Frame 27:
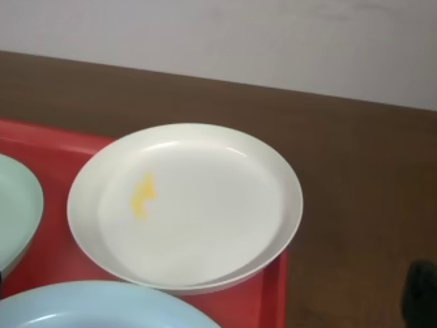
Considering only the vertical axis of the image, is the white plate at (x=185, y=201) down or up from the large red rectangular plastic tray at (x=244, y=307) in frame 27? up
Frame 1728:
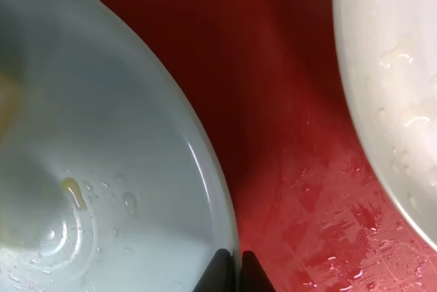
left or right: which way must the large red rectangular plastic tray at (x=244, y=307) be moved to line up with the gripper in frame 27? left
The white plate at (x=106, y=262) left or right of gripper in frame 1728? left
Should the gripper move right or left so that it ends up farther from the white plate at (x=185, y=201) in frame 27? right
